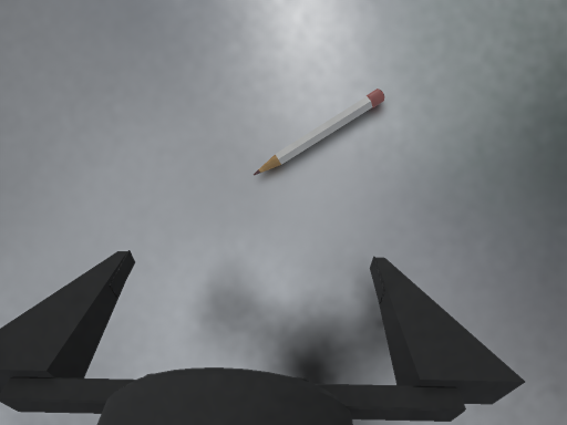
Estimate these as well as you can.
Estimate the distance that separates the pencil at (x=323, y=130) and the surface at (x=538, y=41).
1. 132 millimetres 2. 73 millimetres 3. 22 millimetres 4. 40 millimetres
1
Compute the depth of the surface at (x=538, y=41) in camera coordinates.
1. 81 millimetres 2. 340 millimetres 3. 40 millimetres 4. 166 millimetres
4
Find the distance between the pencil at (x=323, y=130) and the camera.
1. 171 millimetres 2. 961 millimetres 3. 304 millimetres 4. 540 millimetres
1
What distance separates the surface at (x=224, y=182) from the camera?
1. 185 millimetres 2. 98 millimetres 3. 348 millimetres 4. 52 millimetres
1
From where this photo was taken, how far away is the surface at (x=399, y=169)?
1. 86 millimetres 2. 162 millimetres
2
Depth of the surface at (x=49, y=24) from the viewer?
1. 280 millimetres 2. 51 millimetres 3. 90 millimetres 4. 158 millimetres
1
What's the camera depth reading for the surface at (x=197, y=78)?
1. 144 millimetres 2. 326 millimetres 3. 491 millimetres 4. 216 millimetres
4
